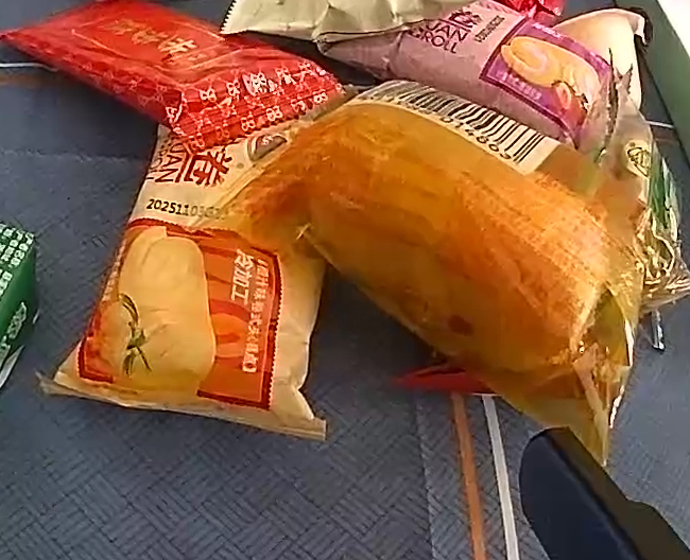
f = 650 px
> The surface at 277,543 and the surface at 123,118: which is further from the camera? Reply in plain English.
Comparing the surface at 277,543 with the surface at 123,118, the object at greater depth is the surface at 123,118.
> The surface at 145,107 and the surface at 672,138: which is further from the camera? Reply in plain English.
Comparing the surface at 145,107 with the surface at 672,138, the object at greater depth is the surface at 672,138.
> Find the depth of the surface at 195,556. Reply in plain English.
The depth of the surface at 195,556 is 14.3 cm.
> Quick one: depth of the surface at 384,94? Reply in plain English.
The estimated depth of the surface at 384,94 from the camera is 14.7 cm.
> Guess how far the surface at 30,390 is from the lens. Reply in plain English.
From the viewpoint of this photo, the surface at 30,390 is 15.4 cm away.
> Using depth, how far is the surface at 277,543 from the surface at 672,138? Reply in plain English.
As the crow flies, the surface at 277,543 to the surface at 672,138 is 22.3 cm.
